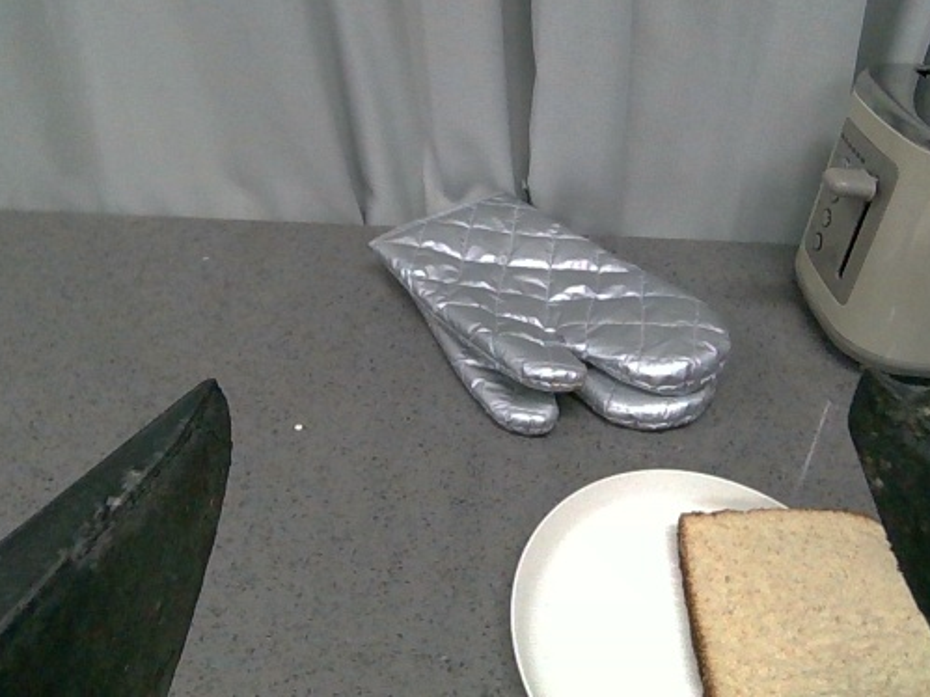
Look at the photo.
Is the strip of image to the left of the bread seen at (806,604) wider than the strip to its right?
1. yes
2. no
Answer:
1
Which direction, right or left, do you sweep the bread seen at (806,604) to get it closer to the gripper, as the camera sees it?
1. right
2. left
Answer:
2
